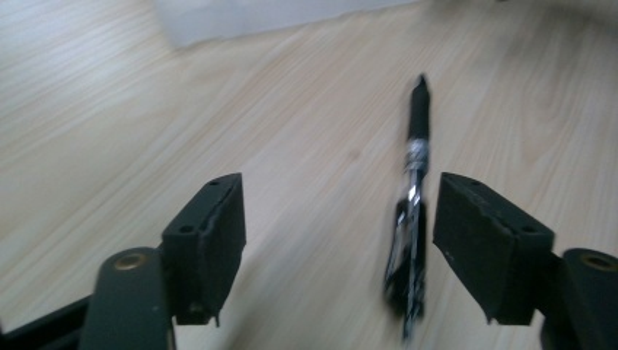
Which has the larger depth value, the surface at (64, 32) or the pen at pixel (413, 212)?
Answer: The surface at (64, 32), by depth.
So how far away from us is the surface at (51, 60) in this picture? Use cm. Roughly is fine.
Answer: The depth is 17 cm.
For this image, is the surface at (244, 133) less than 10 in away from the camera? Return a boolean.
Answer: true
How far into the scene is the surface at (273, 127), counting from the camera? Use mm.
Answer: Maybe 164 mm.
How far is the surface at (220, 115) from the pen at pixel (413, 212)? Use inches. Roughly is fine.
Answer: Straight line: 4 in.
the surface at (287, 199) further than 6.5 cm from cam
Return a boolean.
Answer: true
